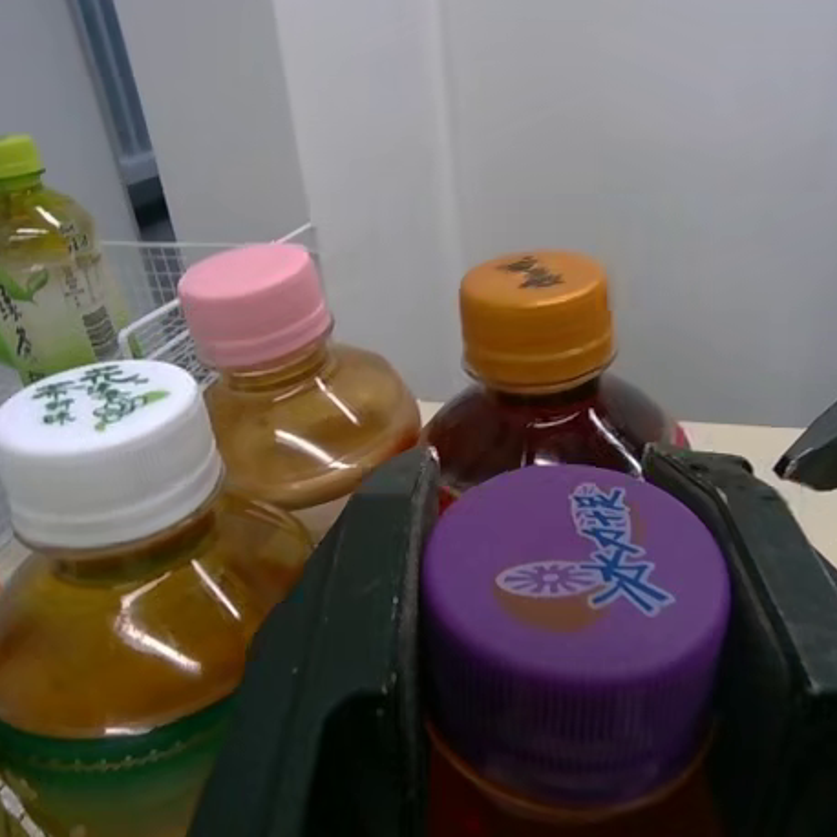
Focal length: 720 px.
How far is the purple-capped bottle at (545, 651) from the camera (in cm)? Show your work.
Physical span ≈ 2.7 cm
Opposite edges: (426, 651), (719, 651)
Apparent span = 719 - 426 = 293 px
Distance = focal length * physical span / apparent span = 720 * 2.7 / 293 = 6.6 cm
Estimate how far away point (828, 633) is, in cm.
6.1
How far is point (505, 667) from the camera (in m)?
0.062
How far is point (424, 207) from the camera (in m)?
0.834
